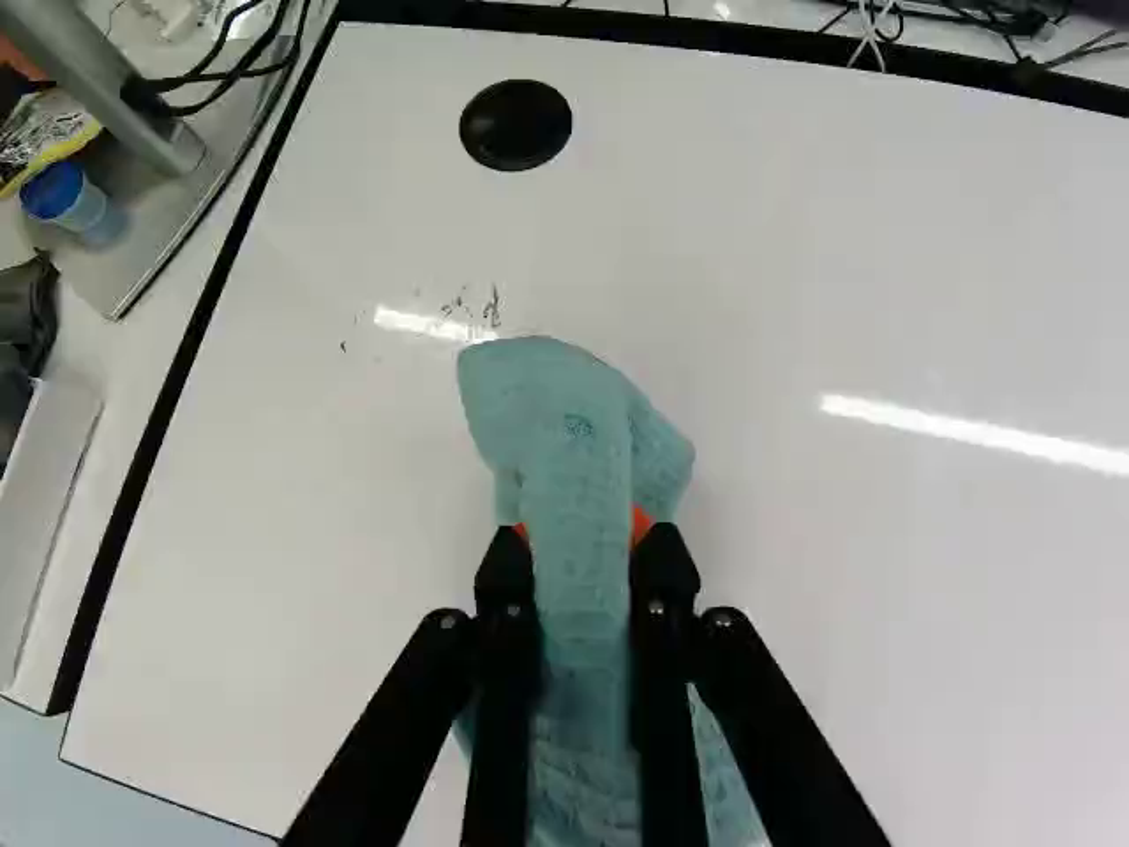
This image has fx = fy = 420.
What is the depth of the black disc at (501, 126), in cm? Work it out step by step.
True size ≈ 9.0 cm
Edge pixels: (459, 126), (572, 126)
Apparent size = 572 - 459 = 113 px
Depth = focal length * true size / apparent size = 420 * 9.0 / 113 = 33.5 cm
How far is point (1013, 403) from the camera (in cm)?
26.4
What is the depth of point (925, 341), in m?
0.276
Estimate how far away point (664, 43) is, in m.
0.344
